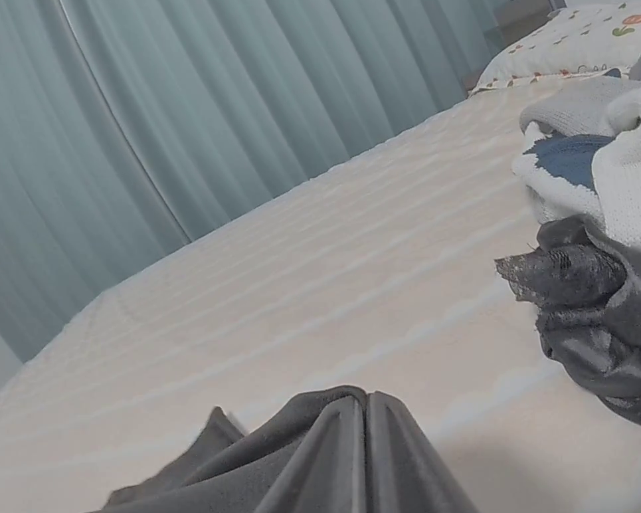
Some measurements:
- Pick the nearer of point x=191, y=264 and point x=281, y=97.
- point x=191, y=264
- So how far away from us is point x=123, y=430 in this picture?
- 31.0 centimetres
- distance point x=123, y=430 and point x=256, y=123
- 122.6 centimetres
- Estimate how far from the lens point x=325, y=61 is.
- 121.0 centimetres
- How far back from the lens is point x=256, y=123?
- 131.1 centimetres
